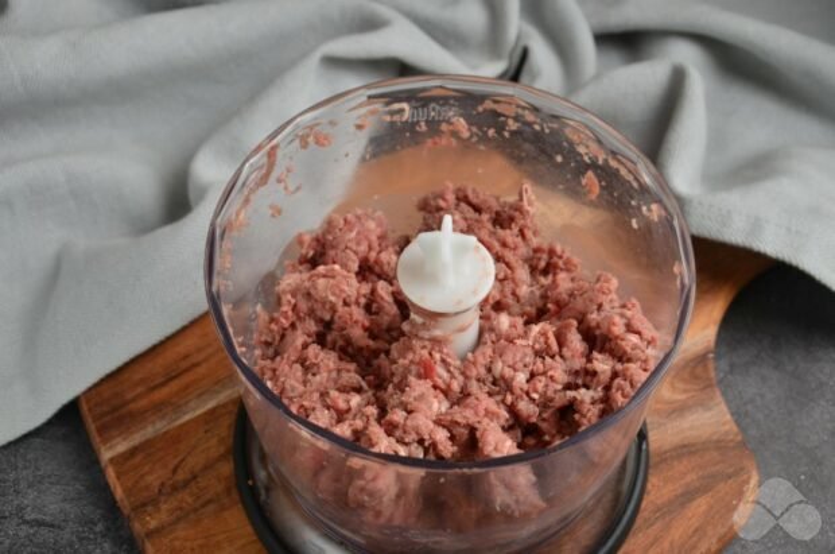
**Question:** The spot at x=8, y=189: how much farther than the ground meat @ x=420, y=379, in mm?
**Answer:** The spot at x=8, y=189 sits deeper in the scene than the ground meat @ x=420, y=379, by 106 mm.

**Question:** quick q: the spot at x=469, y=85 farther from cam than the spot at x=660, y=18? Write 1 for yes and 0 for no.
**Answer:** 0

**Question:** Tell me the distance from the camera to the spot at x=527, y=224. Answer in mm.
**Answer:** In this image, the depth of the spot at x=527, y=224 is roughly 496 mm.

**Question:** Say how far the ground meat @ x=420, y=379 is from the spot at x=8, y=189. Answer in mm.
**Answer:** Measured in 3D, the distance from the ground meat @ x=420, y=379 to the spot at x=8, y=189 is 187 mm.

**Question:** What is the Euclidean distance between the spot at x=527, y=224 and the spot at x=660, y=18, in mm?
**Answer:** The distance of the spot at x=527, y=224 from the spot at x=660, y=18 is about 146 mm.

